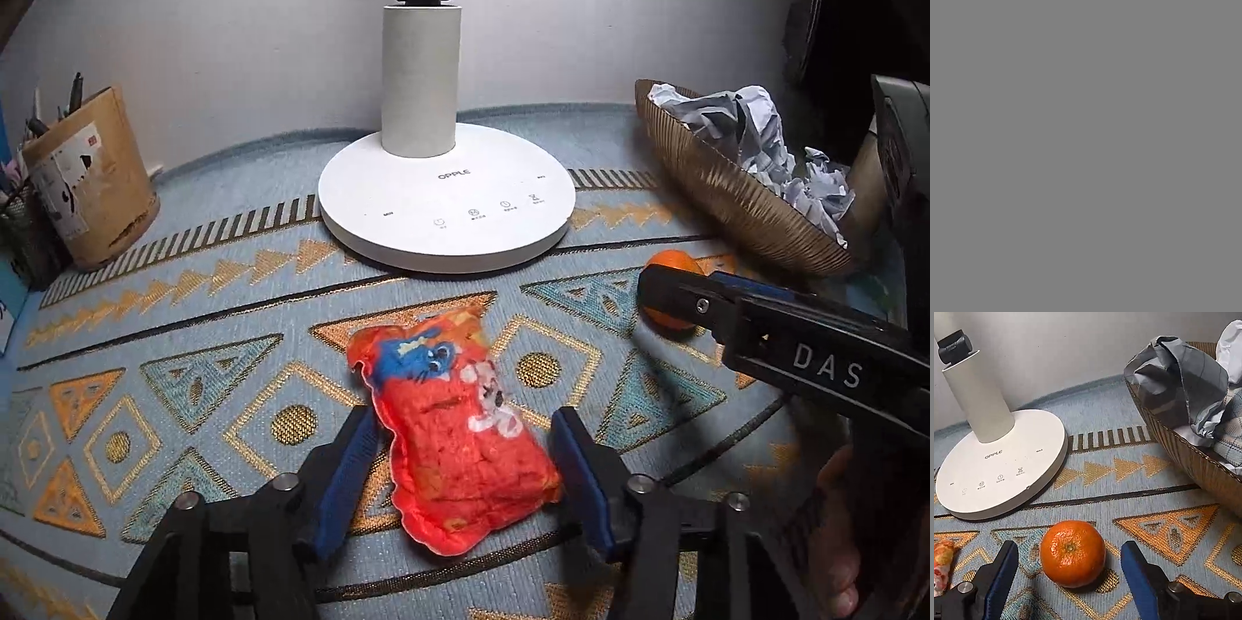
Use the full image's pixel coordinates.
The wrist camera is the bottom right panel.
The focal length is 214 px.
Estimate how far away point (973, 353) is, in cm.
17.1
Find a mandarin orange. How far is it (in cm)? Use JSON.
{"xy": [1072, 553], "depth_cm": 11.3}
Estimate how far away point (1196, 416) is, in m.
0.099
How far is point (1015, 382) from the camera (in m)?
0.256
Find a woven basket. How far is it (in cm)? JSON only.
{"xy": [1203, 466], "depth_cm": 8.3}
